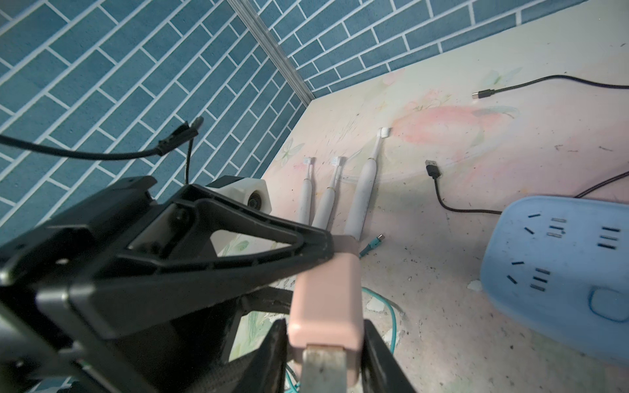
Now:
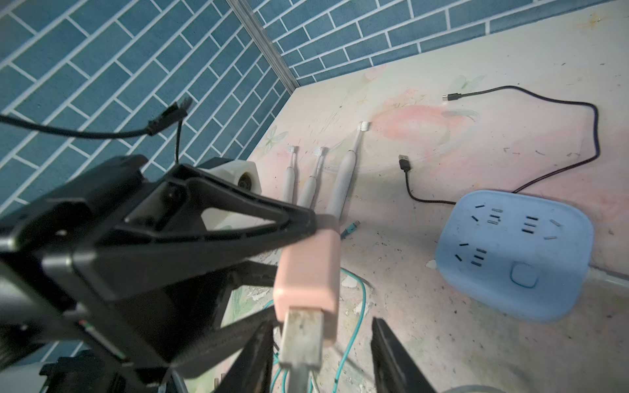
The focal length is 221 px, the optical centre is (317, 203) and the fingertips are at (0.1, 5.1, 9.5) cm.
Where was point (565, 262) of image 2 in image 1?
out of view
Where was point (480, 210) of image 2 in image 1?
[535, 220]
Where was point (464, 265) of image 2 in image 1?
[520, 289]
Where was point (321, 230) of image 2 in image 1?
[339, 254]
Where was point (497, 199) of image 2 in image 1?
[557, 207]
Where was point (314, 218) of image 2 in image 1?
[330, 240]
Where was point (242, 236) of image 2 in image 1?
[254, 263]
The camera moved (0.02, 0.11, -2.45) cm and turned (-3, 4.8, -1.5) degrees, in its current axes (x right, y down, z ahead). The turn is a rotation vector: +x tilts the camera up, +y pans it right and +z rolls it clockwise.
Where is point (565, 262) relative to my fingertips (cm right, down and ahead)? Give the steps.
Match in image 1: out of view, so can't triangulate
Depth by eye ≈ 16.8 cm
Right of the camera ≈ 18.9 cm
Down from the camera ≈ 4.1 cm
From the fingertips = (right, down, depth) - fingertips = (18.9, 4.1, 16.8) - (0.1, 5.1, 9.5) = (18.8, -1.0, 7.3) cm
Between the fingers? no
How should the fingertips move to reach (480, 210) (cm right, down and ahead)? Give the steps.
Match in image 1: (535, 220)
Lens distortion: small
Corrected for the turn = (535, 220) rotated by (3, -4.8, 1.5) degrees = (500, 213)
Disparity in x = 500 - 480 = 20 px
Pixels from centre = 500 - 317 = 183 px
Depth = (focal length * move right - pixels from centre * move ahead) / disparity = (221 * 0.02 - 183 * (-2.45)) / 20 = (4.42 - (-448.35)) / 20 = 452.77 / 20 = 22.6 cm
Right of the camera = (x - centre x) * depth / focal length = (480 - 317) * 22.6 / 221 = 16.7 cm
Down from the camera = (y - centre y) * depth / focal length = (210 - 203) * 22.6 / 221 = 0.7 cm
From the fingertips = (right, down, depth) - fingertips = (16.7, 0.7, 22.6) - (0.1, 5.1, 9.5) = (16.6, -4.4, 13.1) cm
Between the fingers? no
